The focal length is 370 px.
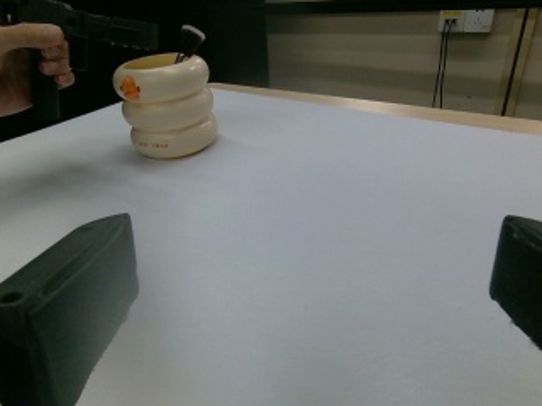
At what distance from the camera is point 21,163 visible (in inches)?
18.03

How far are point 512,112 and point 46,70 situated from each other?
1490 millimetres

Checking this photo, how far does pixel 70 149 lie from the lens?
0.480m

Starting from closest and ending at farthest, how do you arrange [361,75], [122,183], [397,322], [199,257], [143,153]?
[397,322] < [199,257] < [122,183] < [143,153] < [361,75]

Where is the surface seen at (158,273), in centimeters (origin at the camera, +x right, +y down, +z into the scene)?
(-7.8, 4.9, 25.8)

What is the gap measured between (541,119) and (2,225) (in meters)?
1.576

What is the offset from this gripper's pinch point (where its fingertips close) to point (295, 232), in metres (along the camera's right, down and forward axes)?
(0.007, 0.016, 0.167)

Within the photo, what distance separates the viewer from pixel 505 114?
134.0 cm

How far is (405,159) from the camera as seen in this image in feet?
1.179

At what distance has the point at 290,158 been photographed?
389 mm

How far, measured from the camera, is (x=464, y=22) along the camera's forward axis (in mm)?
1248

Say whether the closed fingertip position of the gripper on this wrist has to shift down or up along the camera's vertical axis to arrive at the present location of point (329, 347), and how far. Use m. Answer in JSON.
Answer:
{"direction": "down", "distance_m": 0.070}

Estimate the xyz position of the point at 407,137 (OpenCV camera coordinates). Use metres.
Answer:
(0.150, -0.072, 0.402)

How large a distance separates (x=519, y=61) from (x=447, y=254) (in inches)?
53.09

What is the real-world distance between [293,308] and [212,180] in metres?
0.185

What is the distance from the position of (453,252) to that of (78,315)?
0.235 metres

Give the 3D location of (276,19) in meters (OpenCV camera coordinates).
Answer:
(0.028, -0.865, 1.726)

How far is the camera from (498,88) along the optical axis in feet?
4.287

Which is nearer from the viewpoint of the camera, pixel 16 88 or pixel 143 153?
pixel 16 88

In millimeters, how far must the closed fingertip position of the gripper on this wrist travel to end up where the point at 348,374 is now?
105

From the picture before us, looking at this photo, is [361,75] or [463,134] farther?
[361,75]

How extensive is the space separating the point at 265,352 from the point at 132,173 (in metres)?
0.272

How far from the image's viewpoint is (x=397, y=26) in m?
1.402

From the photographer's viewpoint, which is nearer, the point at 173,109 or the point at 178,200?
the point at 178,200

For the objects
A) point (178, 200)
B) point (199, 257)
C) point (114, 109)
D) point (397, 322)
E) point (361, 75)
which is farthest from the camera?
point (361, 75)

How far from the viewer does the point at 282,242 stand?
0.270m

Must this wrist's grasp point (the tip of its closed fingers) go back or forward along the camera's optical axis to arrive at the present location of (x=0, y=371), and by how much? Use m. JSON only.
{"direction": "back", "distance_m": 0.056}
